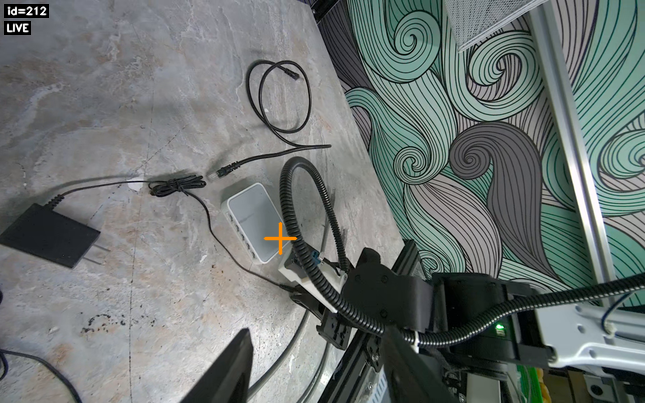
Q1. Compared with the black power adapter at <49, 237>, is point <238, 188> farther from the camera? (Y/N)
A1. Y.

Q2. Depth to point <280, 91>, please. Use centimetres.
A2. 46.7

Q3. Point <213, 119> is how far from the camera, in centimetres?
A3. 34.9

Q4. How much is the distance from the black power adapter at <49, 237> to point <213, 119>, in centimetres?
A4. 22.8

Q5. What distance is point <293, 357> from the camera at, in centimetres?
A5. 35.7

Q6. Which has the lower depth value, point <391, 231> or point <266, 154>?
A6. point <266, 154>

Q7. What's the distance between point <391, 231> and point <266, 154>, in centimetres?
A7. 44.1

